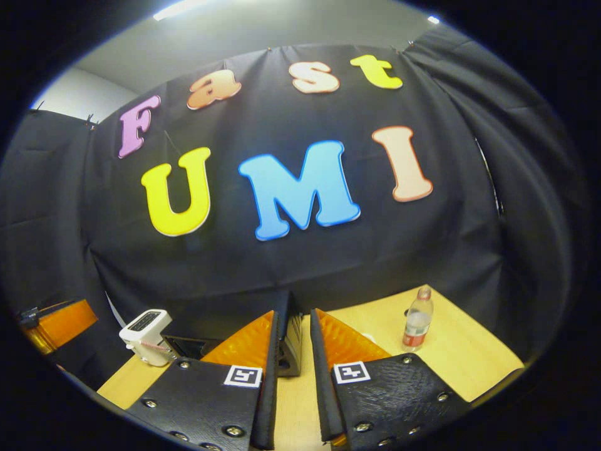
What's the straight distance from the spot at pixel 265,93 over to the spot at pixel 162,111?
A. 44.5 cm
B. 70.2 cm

A. 44.5 cm

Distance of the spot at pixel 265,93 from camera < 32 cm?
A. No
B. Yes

A. No

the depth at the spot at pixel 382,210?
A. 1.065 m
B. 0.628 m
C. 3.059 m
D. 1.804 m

B. 0.628 m

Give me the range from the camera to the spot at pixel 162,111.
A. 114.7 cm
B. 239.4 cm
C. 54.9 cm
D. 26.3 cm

C. 54.9 cm

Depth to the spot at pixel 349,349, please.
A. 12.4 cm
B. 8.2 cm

B. 8.2 cm

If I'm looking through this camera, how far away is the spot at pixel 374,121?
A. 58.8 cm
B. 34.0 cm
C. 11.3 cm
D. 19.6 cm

A. 58.8 cm

